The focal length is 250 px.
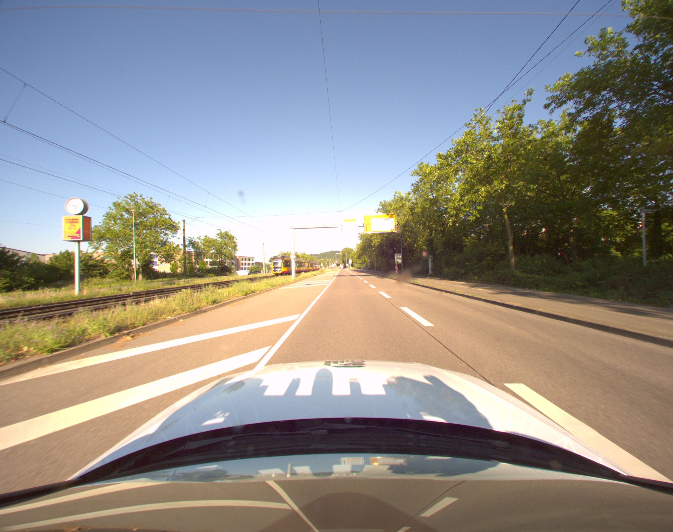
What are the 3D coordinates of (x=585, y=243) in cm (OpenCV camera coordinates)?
(2491, -215, 2569)

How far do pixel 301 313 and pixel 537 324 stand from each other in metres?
6.53

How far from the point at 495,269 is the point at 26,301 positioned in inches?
989

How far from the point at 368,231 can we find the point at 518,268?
51.8ft

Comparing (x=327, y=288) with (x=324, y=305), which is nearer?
(x=324, y=305)

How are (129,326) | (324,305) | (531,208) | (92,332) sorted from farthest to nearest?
(531,208) → (324,305) → (129,326) → (92,332)

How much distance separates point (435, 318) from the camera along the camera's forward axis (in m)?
7.13

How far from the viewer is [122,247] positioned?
3954 centimetres

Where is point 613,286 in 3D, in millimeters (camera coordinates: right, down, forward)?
(10708, 835, 9889)

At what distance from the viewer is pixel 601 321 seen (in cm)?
596

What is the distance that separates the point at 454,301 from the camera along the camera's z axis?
10.6 meters

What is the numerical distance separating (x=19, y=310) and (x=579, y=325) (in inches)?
762

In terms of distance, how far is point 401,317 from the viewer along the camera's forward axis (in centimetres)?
732

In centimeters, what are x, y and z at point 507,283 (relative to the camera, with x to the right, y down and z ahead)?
(996, 112, 1512)

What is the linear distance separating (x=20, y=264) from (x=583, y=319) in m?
51.3

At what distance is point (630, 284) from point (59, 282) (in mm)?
53978

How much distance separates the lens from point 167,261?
42989 millimetres

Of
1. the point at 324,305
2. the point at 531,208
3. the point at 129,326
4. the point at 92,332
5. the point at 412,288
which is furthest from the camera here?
the point at 531,208

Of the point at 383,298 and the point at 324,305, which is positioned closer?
the point at 324,305

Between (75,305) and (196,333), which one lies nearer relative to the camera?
(196,333)

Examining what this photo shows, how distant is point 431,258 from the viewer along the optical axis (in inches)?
1125

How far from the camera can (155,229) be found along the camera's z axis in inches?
1559

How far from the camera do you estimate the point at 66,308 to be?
1123 centimetres
